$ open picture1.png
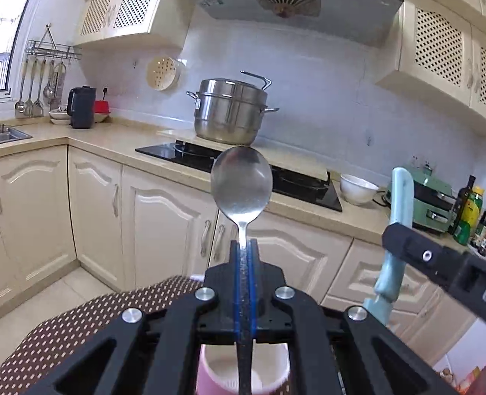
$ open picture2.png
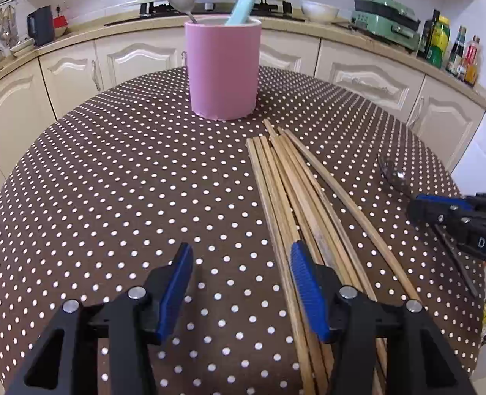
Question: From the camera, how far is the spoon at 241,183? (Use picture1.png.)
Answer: Approx. 0.14 m

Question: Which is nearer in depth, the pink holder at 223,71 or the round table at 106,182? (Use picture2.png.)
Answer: The round table

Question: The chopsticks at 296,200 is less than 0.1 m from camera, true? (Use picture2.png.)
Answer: No

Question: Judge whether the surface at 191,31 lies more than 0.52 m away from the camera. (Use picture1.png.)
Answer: Yes

